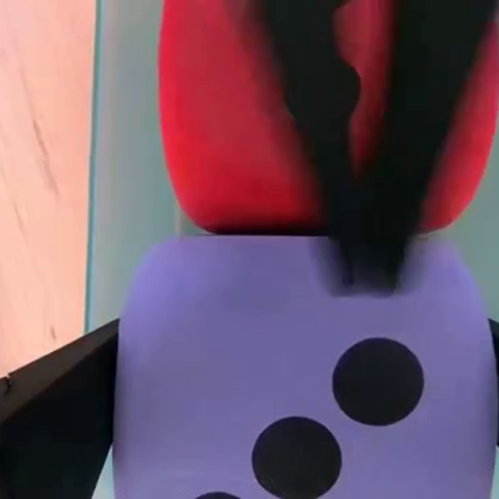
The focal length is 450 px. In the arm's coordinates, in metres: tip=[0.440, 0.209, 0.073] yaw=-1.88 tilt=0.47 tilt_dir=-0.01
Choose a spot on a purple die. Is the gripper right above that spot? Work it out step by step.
Purple die: at (293, 374)
Going straight down, the gripper lands at: (296, 332)
Gap right in the image ~ 0.001 m
Gap up in the image ~ -0.006 m
Image right, in the arm's axes = (cos(yaw), sin(yaw)) = (cos(-1.88), sin(-1.88)) = (-0.304, -0.953)
Image up, in the arm's axes = (-sin(yaw), cos(yaw)) = (0.953, -0.304)
Move = gap right * image right + gap up * image up = 0.001 * (-0.304, -0.953) + (-0.006) * (0.953, -0.304) = (-0.006, 0.001) m
New position = tip + move = (0.440, 0.209) + (-0.006, 0.001) = (0.434, 0.210) m
Distance to move = sqrt((-0.006)**2 + 0.001**2) = 0.006 m
Lined up (within 0.02 m)? 0.006 < 0.02, so yes
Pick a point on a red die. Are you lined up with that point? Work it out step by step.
Red die: at (225, 126)
Going straight down, the gripper lands at: (296, 332)
Gap right in the image ~ -0.010 m
Gap up in the image ~ 0.039 m
Image right, in the arm's axes = (cos(yaw), sin(yaw)) = (cos(-1.88), sin(-1.88)) = (-0.304, -0.953)
Image up, in the arm's axes = (-sin(yaw), cos(yaw)) = (0.953, -0.304)
Move = gap right * image right + gap up * image up = -0.010 * (-0.304, -0.953) + 0.039 * (0.953, -0.304) = (0.040, -0.002) m
New position = tip + move = (0.440, 0.209) + (0.040, -0.002) = (0.480, 0.207) m
Distance to move = sqrt(0.040**2 + (-0.002)**2) = 0.040 m
Lined up (within 0.02 m)? 0.040 >= 0.02, so no
